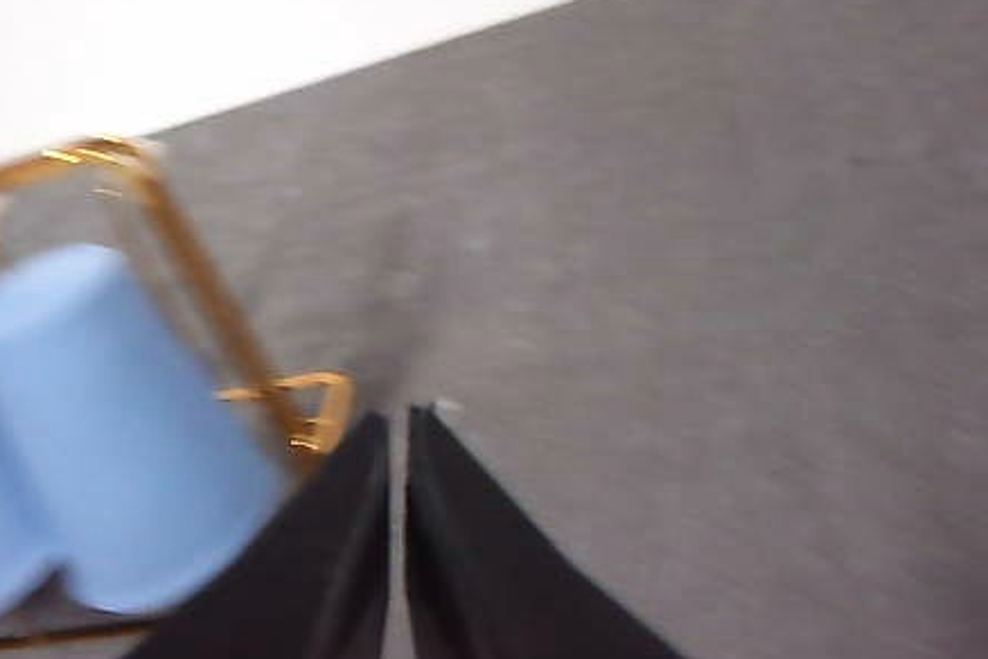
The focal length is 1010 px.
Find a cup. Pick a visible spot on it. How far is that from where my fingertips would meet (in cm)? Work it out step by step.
Where the fingertips would meet: at (400, 444), depth ≈ 12.3 cm
Cup: at (156, 486), depth ≈ 34.0 cm
Forward = object depth − fingertip depth = 34.0 − 12.3 = 21.7 cm
Right of the fingertips ≈ -8.0 cm
Down from the fingertips ≈ 6.6 cm
Straight-line distance = √(forward² + right² + down²) = √(21.7² + (-8.0)² + 6.6²) = 24.1 cm
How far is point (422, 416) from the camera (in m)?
0.12
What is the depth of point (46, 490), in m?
0.35
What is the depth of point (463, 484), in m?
0.10
